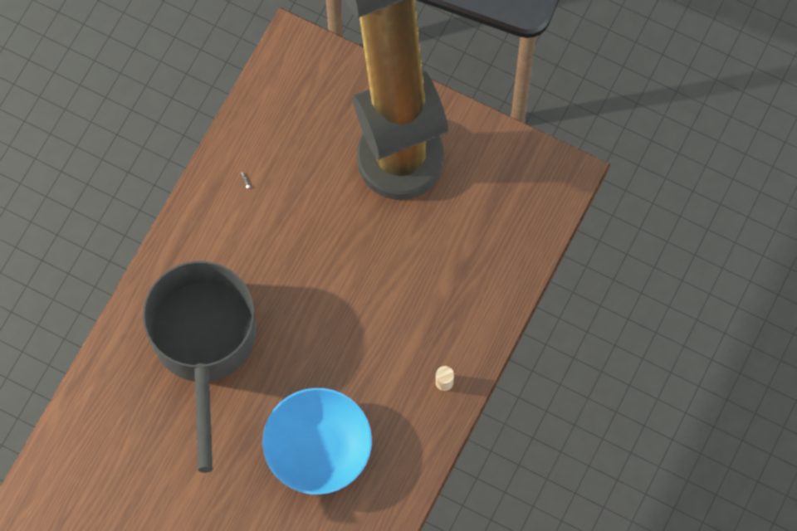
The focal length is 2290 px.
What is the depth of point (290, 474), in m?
3.50
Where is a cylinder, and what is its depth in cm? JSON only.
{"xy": [444, 378], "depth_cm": 351.4}
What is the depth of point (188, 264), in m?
3.52
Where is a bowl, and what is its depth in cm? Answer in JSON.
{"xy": [316, 440], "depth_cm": 352.3}
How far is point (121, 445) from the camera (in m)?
3.53
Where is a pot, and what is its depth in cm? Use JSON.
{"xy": [200, 333], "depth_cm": 357.8}
